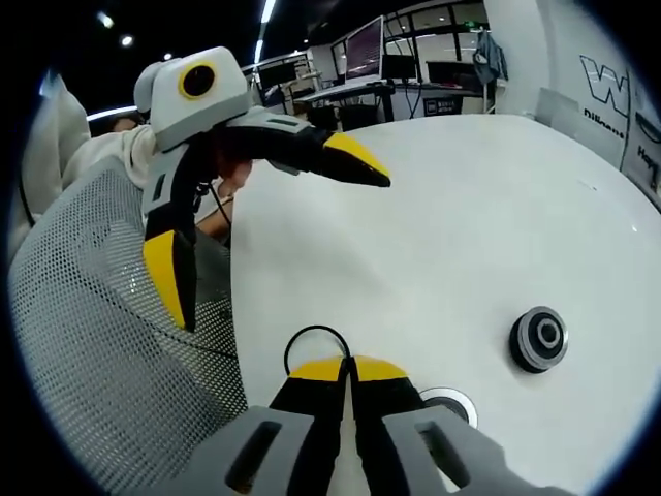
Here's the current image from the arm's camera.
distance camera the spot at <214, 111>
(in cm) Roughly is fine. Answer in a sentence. In this image, the depth of the spot at <214, 111> is roughly 11 cm.
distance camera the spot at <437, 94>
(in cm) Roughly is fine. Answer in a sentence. In this image, the depth of the spot at <437, 94> is roughly 150 cm.
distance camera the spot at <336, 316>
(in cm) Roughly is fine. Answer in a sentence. In this image, the depth of the spot at <336, 316> is roughly 15 cm.
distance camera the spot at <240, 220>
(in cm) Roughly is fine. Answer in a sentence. In this image, the depth of the spot at <240, 220> is roughly 27 cm.
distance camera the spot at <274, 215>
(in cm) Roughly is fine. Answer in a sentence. In this image, the depth of the spot at <274, 215> is roughly 26 cm.
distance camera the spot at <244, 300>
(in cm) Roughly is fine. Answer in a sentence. In this image, the depth of the spot at <244, 300> is roughly 17 cm.
